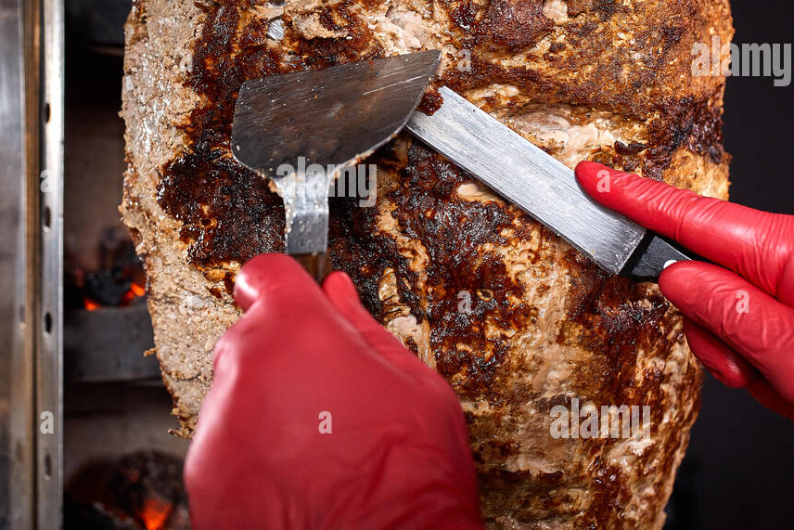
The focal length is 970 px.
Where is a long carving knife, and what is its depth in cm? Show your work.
Location: (542, 187)
Edges: (416, 111), (659, 268)
Span in pixels = sqrt((659 - 416)^2 + (268 - 111)^2) = 289 px
Actual span: about 13.0 cm
Depth = focal length * actual span / span in pixels = 970 * 13.0 / 289 = 43.6 cm
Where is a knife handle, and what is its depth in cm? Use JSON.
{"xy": [669, 252], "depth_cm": 44.6}
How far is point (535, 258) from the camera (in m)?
0.442
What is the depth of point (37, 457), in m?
0.651
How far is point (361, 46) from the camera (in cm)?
44.5
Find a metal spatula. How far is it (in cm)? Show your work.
Location: (322, 135)
Edges: (276, 190), (430, 50)
Span in pixels = sqrt((430 - 276)^2 + (190 - 50)^2) = 208 px
Actual span: about 9.0 cm
Depth = focal length * actual span / span in pixels = 970 * 9.0 / 208 = 42.0 cm
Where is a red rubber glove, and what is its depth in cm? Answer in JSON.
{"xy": [310, 467], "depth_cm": 37.2}
